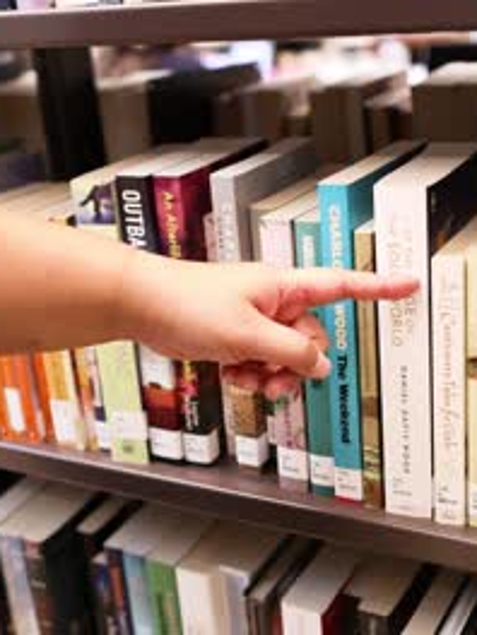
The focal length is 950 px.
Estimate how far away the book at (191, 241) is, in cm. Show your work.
Opposite edges: (230, 138), (182, 459)
Physical span ≈ 33.7 cm
Span in pixels = √((230 - 182)² + (459 - 138)²) = 325 px
Distance = focal length · physical span / span in pixels = 950 · 33.7 / 325 = 98.5 cm
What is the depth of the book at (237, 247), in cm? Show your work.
Opposite edges: (290, 139), (236, 460)
Physical span ≈ 32.3 cm
Span in pixels = √((290 - 236)² + (460 - 139)²) = 326 px
Distance = focal length · physical span / span in pixels = 950 · 32.3 / 326 = 94.1 cm
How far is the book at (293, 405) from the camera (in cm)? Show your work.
Opposite edges: (291, 200), (282, 484)
Physical span ≈ 28.6 cm
Span in pixels = √((291 - 282)² + (484 - 200)²) = 284 px
Distance = focal length · physical span / span in pixels = 950 · 28.6 / 284 = 95.7 cm
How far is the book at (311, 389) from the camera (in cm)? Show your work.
Opposite edges: (306, 214), (324, 495)
Physical span ≈ 27.6 cm
Span in pixels = √((324 - 306)² + (495 - 214)²) = 282 px
Distance = focal length · physical span / span in pixels = 950 · 27.6 / 282 = 93.0 cm
